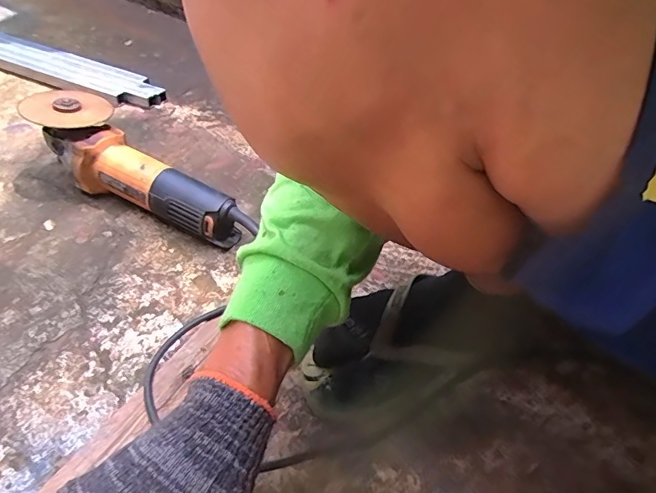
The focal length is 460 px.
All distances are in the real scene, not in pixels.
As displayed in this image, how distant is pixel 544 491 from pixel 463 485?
6.4cm

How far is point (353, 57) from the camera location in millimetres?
109

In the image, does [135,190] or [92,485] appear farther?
[135,190]

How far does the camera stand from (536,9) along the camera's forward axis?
10.2 cm

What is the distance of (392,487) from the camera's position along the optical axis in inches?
13.71

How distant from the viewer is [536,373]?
43.8cm

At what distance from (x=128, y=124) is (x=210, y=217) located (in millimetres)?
311

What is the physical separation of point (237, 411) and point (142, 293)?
0.907 ft

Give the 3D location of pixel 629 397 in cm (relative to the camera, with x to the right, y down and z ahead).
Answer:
(27.5, 13.8, 42.3)

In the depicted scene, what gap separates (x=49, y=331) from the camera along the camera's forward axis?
41.8cm

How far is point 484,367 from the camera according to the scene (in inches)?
17.15

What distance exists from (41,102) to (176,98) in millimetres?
269

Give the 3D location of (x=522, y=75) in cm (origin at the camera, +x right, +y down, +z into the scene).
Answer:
(4.8, -4.2, 11.5)

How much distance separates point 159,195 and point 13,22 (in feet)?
2.41

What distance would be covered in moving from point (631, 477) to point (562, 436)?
0.06m

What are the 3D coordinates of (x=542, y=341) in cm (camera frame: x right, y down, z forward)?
(21.5, 9.5, 46.3)

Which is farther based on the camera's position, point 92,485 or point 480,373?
point 480,373

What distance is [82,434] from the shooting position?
1.155ft

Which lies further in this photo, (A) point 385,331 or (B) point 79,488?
(A) point 385,331

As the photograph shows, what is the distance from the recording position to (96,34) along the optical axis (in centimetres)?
91.3

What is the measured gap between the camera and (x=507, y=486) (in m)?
0.36

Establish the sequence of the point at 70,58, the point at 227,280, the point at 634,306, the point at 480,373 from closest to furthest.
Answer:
the point at 634,306, the point at 480,373, the point at 227,280, the point at 70,58

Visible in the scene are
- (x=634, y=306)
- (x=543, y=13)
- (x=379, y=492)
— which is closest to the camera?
(x=543, y=13)
